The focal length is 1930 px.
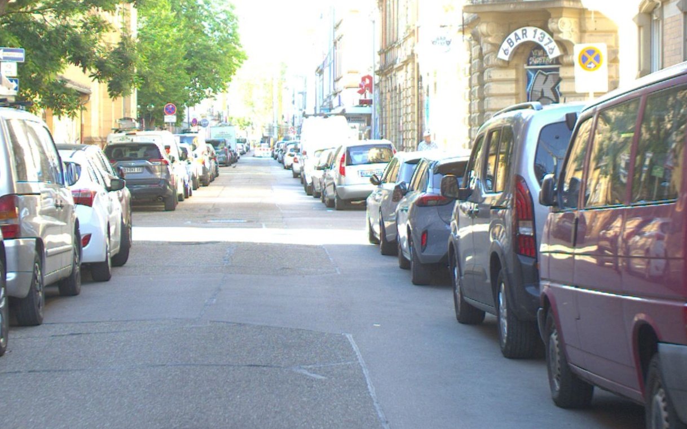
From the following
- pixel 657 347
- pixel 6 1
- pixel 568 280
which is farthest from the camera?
pixel 6 1

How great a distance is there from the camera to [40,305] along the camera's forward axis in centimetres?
1612

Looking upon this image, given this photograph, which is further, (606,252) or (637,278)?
(606,252)

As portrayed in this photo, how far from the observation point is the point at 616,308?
9.68 m

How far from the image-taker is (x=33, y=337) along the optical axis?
15257 millimetres

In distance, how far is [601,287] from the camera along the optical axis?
9998 millimetres

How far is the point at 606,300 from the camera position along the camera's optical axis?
9816 mm

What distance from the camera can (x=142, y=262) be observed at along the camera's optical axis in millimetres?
23895

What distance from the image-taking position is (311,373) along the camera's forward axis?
12775 millimetres

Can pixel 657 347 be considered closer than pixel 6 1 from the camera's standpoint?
Yes

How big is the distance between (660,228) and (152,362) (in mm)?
5504

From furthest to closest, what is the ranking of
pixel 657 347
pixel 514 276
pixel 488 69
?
1. pixel 488 69
2. pixel 514 276
3. pixel 657 347

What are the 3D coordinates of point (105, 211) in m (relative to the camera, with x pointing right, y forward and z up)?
(-2.55, 20.67, 0.03)

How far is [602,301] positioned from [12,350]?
5369mm

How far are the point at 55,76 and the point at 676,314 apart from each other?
37.4 meters

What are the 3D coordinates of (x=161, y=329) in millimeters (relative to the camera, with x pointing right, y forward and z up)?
(-1458, 15479, -917)

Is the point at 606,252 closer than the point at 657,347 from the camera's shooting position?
No

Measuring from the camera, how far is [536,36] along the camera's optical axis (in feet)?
146

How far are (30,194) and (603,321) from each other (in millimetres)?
6885

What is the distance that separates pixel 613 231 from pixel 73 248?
8.95 m

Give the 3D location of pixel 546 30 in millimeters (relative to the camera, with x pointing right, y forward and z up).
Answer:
(4654, 44242, 4175)

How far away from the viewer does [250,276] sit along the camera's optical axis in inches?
844

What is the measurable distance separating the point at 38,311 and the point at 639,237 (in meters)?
8.15
